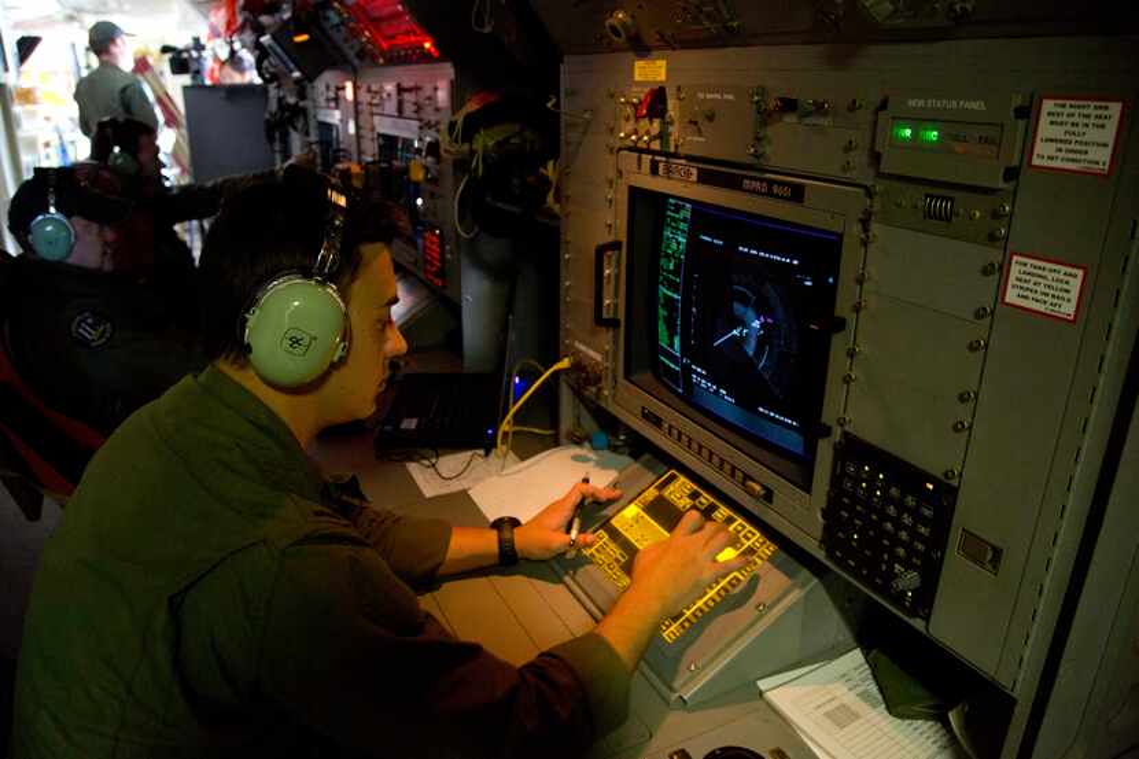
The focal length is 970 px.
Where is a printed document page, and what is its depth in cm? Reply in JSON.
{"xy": [545, 481], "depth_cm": 145.9}
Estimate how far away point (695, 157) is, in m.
1.11
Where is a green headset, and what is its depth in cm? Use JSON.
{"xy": [301, 314], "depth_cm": 88.5}
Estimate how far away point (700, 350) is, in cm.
120.3
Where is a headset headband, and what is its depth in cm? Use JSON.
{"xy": [332, 234], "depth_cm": 93.3}
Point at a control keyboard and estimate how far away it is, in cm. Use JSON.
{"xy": [659, 526], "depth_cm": 123.4}
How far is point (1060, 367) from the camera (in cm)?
79.1
